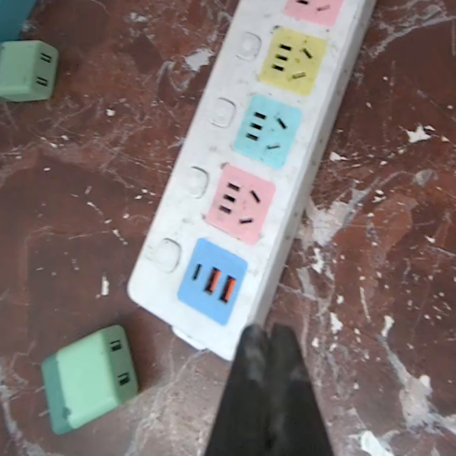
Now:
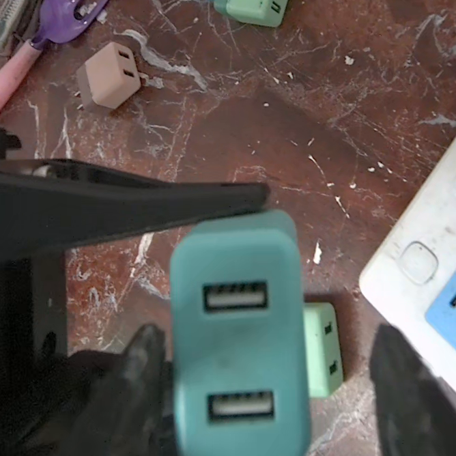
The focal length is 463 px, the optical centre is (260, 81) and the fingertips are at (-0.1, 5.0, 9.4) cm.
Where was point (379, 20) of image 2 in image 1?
[129, 75]
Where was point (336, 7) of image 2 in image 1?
[95, 72]
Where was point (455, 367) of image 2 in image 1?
[203, 326]
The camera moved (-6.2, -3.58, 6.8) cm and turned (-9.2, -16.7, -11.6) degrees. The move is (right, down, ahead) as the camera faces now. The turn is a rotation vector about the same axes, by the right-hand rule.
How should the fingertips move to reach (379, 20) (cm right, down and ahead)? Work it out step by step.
In image 1: (129, 75)
Lens distortion: small
With the camera's turn undone = (129, 75) rotated by (9.2, 16.7, 11.6) degrees = (277, -11)
Parallax in x = 277 − 379 = -102 px
Pixels from centre = 277 − 260 = 17 px
Depth = (focal length × move right − pixels from centre × move ahead) ÷ parallax = (463 × (-6.2) − 17 × 6.8) ÷ (-102) = (-2870.6 − 115.6) ÷ (-102) = -2986.2 ÷ (-102) = 29.3 cm
Right of the camera ≈ 7.5 cm
Down from the camera ≈ -3.6 cm
From the fingertips = (right, down, depth) − fingertips = (7.5, -3.6, 29.3) − (-0.1, 5.0, 9.4) = (7.6, -8.6, 19.9) cm
Is that point where the fingertips would close? no
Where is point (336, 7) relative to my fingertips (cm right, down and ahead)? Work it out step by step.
In image 1: (95, 72)
Lens distortion: small
With the camera's turn undone = (95, 72) rotated by (9.2, 16.7, 11.6) degrees = (246, -19)
Parallax in x = 246 − 336 = -90 px
Pixels from centre = 246 − 260 = -14 px
Depth = (focal length × move right − pixels from centre × move ahead) ÷ parallax = (463 × (-6.2) − (-14) × 6.8) ÷ (-90) = (-2870.6 − (-95.2)) ÷ (-90) = -2775.4 ÷ (-90) = 30.8 cm
Right of the camera ≈ 5.0 cm
Down from the camera ≈ -4.6 cm
From the fingertips = (right, down, depth) − fingertips = (5.0, -4.6, 30.8) − (-0.1, 5.0, 9.4) = (5.1, -9.6, 21.4) cm
Is that point where the fingertips would close? no
